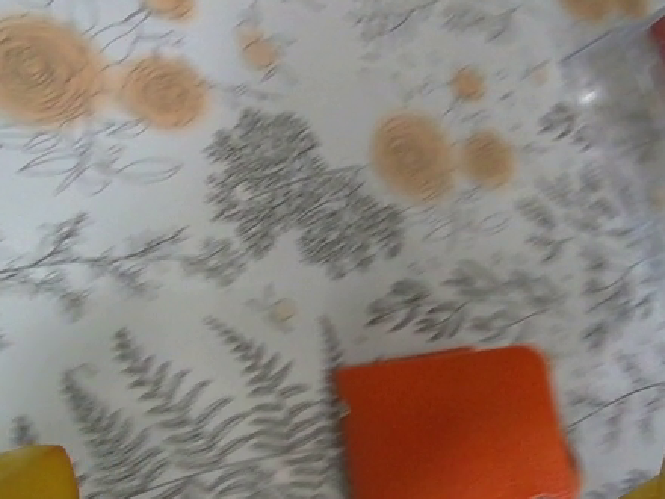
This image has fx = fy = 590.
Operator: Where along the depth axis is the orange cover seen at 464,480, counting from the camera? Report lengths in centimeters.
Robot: roughly 19cm
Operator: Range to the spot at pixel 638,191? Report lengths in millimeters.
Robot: roughly 317mm
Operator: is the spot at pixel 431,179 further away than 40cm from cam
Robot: no
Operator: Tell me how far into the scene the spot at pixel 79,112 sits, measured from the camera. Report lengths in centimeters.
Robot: roughly 20cm
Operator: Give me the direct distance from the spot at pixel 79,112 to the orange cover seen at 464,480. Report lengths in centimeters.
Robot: roughly 18cm
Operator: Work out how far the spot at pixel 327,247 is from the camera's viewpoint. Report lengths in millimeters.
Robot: roughly 231mm
